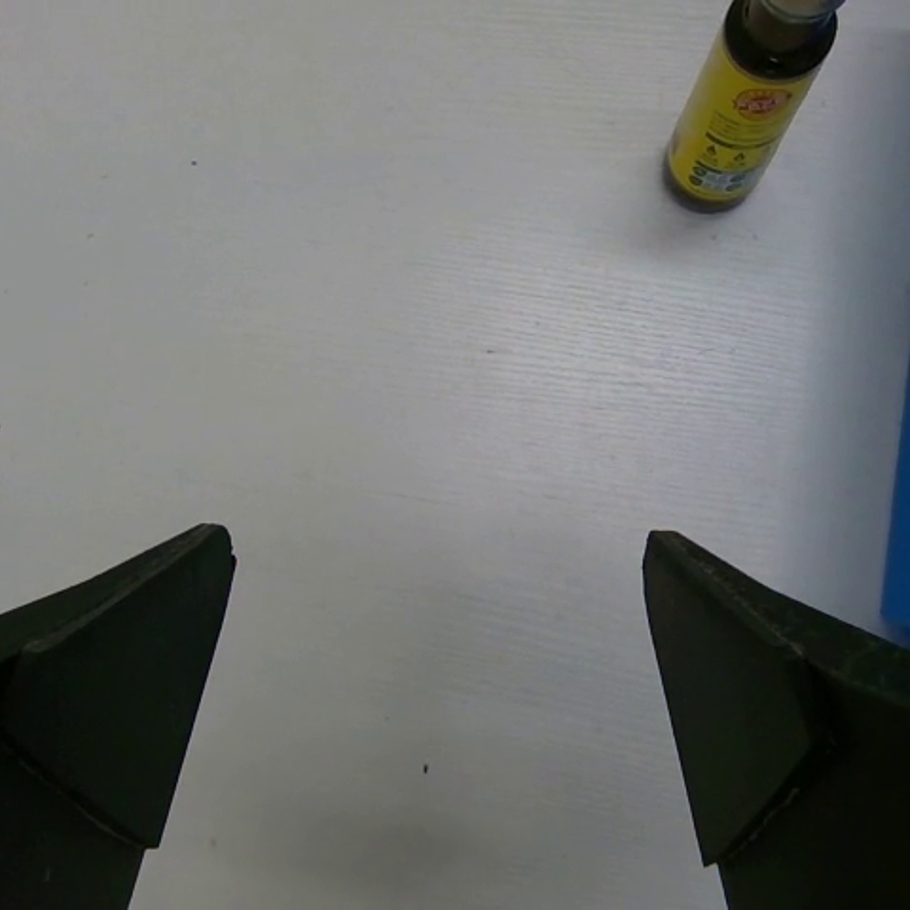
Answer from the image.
The lateral shift required before the jaws line up with the slim amber bottle at <774, 42> is 11 cm right.
To be level with the slim amber bottle at <774, 42>, the gripper must still advance 17 cm.
